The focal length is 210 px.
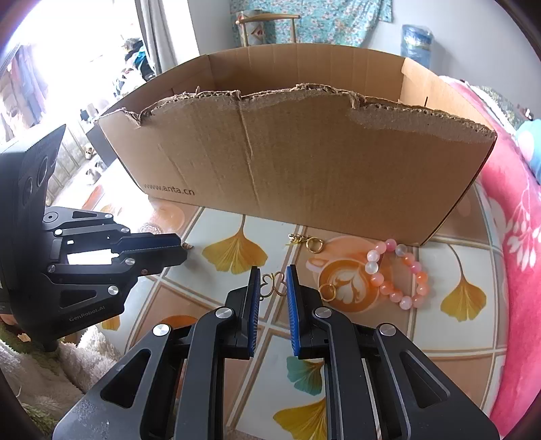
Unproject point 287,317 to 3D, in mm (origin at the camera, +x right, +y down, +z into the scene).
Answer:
(8, 65, 137)

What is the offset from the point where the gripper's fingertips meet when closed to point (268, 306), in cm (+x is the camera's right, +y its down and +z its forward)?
(-0.5, 2.2, 1.4)

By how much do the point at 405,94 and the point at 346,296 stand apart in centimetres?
25.8

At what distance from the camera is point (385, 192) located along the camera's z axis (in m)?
0.117

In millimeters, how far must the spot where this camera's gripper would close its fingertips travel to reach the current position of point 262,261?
37

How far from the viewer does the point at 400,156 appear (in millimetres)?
93

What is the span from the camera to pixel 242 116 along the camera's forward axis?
0.324 feet

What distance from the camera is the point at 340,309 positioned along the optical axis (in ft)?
0.443

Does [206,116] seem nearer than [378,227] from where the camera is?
Yes

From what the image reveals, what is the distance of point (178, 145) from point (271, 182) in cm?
7.1

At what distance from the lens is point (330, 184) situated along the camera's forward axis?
127mm

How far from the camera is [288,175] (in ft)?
0.426

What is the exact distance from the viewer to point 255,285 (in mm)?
98

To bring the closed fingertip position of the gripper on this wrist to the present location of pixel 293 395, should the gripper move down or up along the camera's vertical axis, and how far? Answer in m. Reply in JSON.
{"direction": "down", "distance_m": 0.075}

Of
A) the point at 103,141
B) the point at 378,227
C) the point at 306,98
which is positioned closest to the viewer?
the point at 306,98

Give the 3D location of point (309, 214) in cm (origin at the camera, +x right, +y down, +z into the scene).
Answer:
(2.6, -0.8, 15.9)

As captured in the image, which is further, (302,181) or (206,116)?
(302,181)

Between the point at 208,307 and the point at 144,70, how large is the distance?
1.658 m

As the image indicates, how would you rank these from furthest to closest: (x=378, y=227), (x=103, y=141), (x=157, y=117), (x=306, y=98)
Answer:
(x=103, y=141) > (x=378, y=227) > (x=157, y=117) > (x=306, y=98)

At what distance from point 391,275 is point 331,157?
101 millimetres

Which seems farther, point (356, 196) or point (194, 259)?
point (194, 259)

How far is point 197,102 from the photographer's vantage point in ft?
0.313

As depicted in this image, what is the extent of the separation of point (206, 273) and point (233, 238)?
38 millimetres

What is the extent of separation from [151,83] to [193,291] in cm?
23.8

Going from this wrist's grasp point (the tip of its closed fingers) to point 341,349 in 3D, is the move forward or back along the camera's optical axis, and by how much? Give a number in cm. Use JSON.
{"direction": "back", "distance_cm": 7.1}

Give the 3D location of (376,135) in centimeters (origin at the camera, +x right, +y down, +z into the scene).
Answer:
(5.0, -4.3, 8.9)

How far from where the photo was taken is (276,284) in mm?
152
